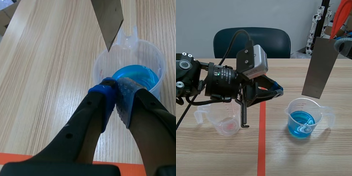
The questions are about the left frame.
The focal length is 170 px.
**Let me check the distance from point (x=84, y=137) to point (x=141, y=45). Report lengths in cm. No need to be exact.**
About 18 cm

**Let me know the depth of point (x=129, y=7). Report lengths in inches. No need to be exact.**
About 15 in

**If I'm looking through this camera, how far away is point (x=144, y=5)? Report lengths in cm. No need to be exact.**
About 37 cm

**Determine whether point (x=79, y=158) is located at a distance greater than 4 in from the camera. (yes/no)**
No

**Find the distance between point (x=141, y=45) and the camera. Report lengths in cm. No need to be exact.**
About 22 cm

